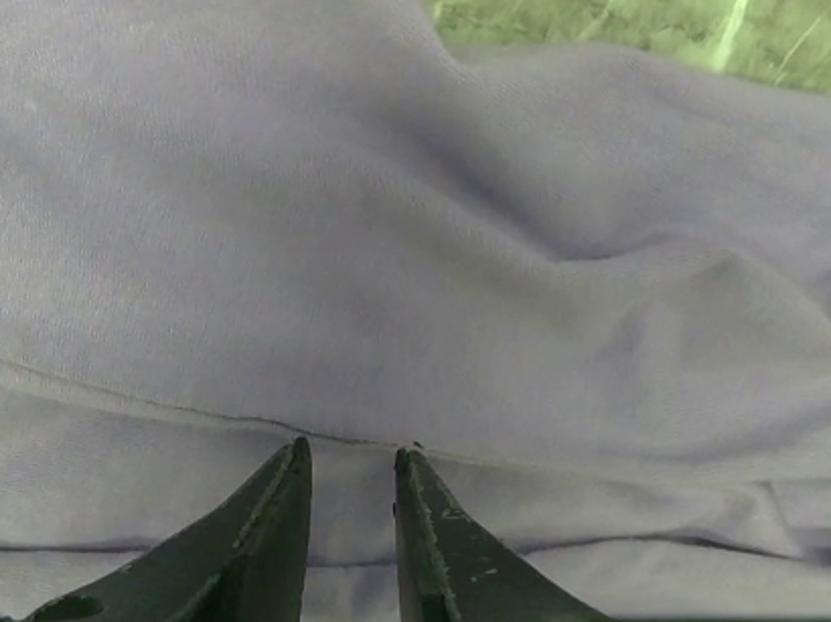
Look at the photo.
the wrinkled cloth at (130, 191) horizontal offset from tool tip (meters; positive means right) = -0.041
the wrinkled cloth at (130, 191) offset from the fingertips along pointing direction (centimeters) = 3.6
